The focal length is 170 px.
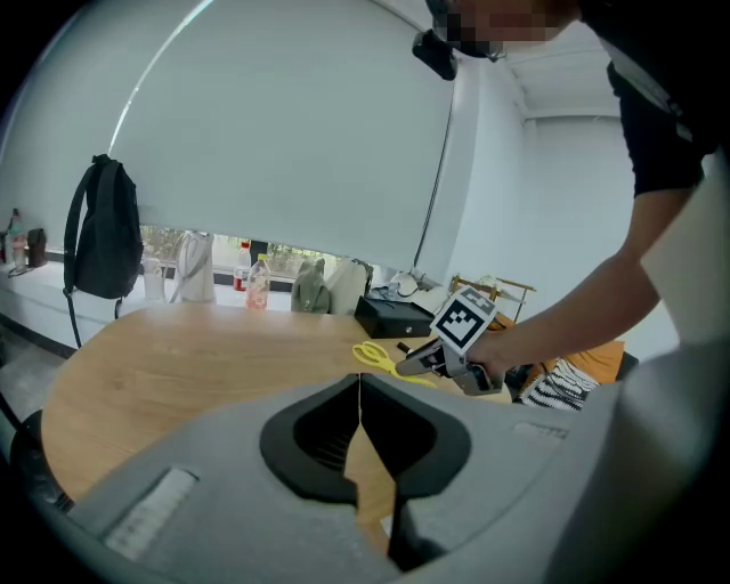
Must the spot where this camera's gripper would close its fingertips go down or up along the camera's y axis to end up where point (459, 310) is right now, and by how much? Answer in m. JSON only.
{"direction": "up", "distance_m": 0.022}

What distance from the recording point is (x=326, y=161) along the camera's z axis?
2.244ft

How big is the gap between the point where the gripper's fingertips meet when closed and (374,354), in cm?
31.7

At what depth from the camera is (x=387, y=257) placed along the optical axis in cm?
101.1

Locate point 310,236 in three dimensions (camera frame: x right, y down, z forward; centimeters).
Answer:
(-23.8, -24.5, 76.7)

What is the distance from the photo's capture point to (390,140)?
2.570 feet

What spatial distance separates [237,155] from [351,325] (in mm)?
813

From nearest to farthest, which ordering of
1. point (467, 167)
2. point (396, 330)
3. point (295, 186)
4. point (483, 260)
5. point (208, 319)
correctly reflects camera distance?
point (208, 319) < point (396, 330) < point (295, 186) < point (467, 167) < point (483, 260)

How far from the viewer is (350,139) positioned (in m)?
0.692

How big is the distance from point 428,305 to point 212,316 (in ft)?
2.951

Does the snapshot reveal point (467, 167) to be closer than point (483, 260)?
Yes

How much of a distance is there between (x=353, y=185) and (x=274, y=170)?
0.374 metres

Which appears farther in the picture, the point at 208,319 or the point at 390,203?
the point at 390,203

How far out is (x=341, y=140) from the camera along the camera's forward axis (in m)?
0.676

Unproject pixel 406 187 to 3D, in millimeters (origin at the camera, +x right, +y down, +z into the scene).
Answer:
(268, -608, 926)

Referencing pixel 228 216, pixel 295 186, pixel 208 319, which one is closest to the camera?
pixel 208 319

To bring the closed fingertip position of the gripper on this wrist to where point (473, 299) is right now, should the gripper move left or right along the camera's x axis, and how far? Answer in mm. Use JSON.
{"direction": "right", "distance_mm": 161}

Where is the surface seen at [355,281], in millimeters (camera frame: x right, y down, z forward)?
(-25, -30, 645)

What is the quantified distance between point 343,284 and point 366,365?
0.353m

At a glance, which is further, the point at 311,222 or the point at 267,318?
the point at 311,222

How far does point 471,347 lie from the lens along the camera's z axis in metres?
0.219

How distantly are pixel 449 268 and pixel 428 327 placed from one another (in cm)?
53.0

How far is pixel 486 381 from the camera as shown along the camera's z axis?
217 mm

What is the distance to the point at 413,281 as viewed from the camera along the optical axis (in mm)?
1019

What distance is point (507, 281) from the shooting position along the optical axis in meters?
1.248

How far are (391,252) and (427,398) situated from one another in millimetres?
1000

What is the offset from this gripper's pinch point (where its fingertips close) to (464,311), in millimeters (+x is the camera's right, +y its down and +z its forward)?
(140, -20, 114)
